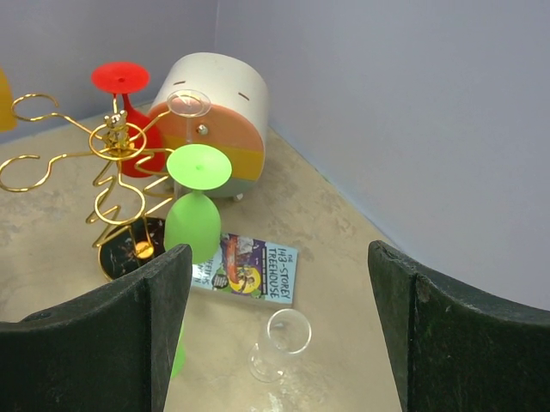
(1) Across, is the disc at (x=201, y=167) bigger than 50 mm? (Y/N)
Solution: Y
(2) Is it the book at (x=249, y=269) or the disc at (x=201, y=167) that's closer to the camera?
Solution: disc
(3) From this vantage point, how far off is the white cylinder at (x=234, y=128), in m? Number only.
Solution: 0.584
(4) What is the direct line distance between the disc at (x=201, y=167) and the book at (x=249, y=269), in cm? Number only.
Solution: 29.9
